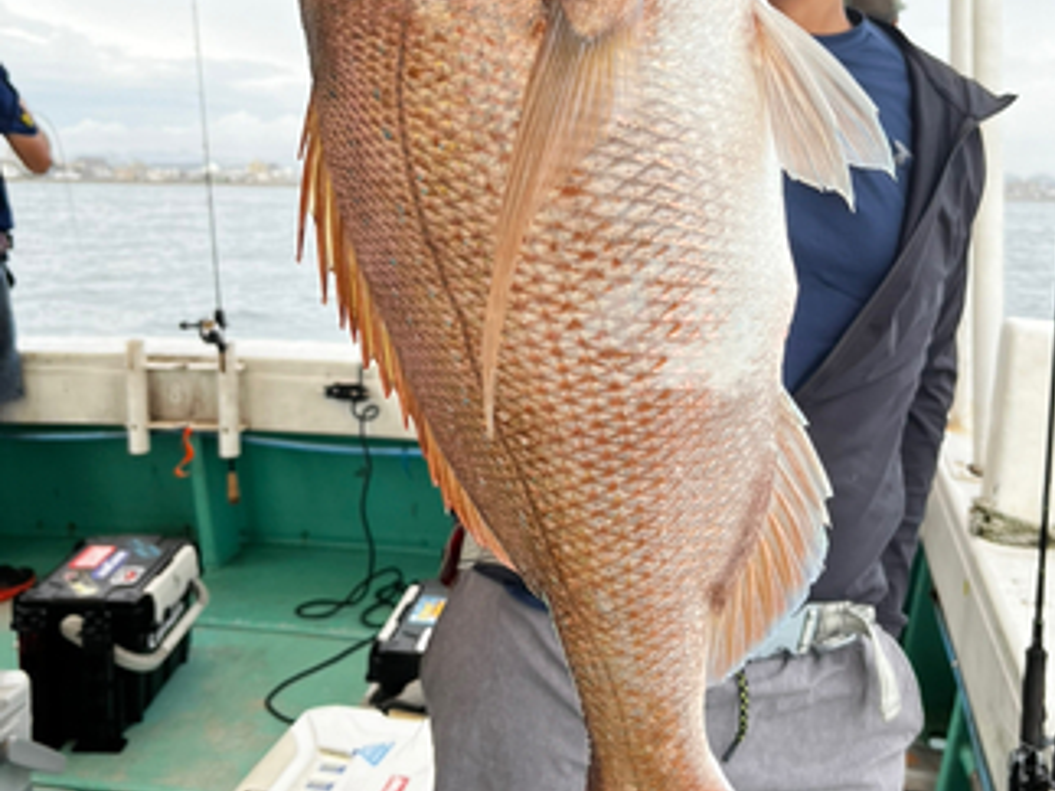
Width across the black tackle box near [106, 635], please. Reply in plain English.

Looks like 32 cm.

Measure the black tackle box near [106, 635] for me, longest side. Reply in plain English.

Around 45 cm long.

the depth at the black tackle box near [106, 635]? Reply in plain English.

243 cm or so.

